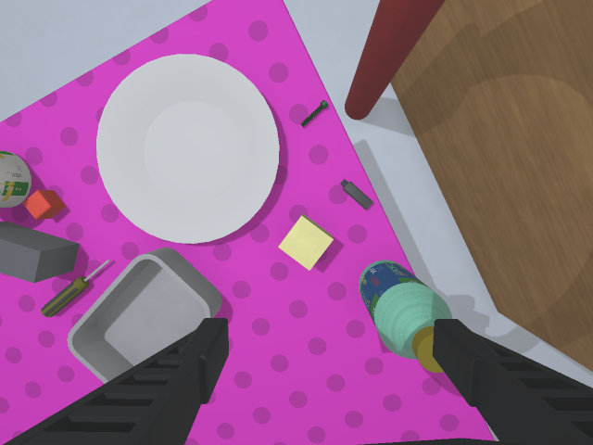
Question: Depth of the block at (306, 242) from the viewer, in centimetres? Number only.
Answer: 35.9

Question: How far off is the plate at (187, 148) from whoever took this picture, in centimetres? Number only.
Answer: 39.8

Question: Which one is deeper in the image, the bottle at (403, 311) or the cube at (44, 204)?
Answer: cube

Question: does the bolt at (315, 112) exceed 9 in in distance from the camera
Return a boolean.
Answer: true

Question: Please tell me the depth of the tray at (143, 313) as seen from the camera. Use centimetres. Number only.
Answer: 42.1

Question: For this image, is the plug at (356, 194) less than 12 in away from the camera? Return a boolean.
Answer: false

